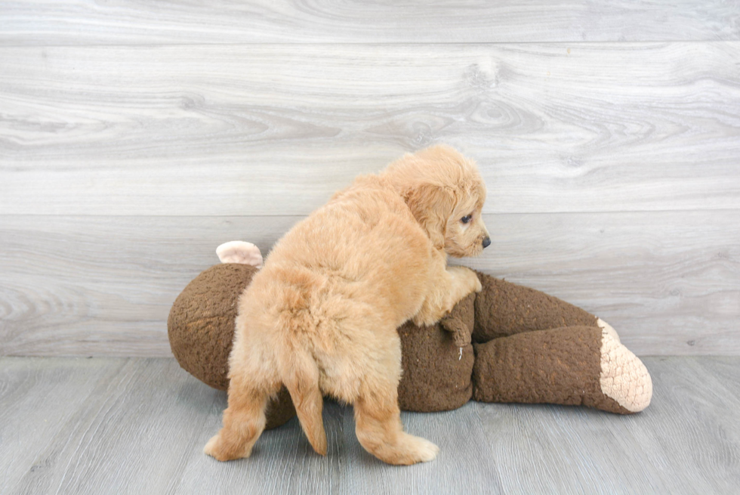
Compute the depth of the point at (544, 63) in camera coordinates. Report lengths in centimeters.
Depth: 76.8 cm.
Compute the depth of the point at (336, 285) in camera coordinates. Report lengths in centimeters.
Depth: 58.9 cm.
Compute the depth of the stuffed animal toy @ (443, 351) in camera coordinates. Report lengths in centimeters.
Depth: 70.2 cm.
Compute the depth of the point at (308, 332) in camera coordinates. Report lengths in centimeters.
Depth: 57.2 cm.
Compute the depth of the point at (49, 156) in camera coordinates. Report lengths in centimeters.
Depth: 80.9 cm.
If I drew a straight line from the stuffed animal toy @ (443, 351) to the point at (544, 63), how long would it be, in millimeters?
About 367 mm apart.
